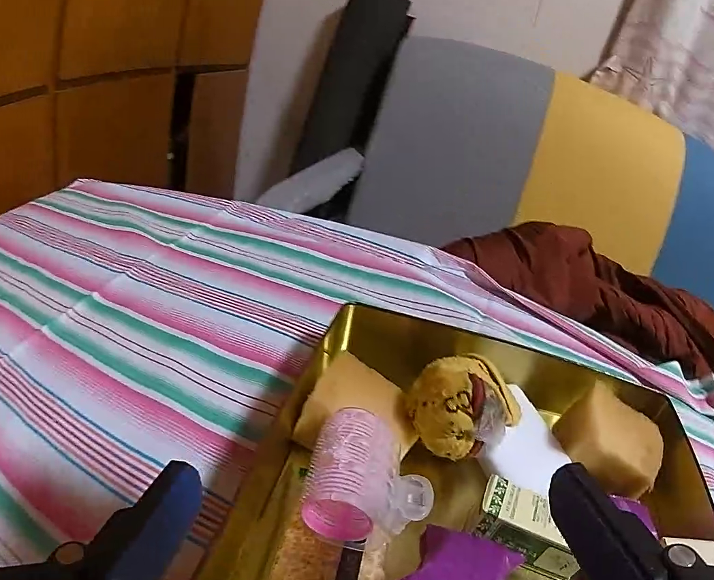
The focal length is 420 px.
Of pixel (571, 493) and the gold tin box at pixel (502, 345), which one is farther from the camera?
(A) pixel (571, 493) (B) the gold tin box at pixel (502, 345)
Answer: (B) the gold tin box at pixel (502, 345)
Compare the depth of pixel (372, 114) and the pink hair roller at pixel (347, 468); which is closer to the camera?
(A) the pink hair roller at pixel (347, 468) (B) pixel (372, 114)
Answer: (A) the pink hair roller at pixel (347, 468)
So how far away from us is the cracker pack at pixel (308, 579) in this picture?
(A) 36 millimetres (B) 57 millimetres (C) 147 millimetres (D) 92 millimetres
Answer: (C) 147 millimetres
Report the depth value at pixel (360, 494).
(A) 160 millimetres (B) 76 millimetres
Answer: (A) 160 millimetres
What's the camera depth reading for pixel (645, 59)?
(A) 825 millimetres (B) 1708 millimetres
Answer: (A) 825 millimetres
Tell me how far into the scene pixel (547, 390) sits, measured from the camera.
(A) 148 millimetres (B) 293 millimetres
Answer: (B) 293 millimetres
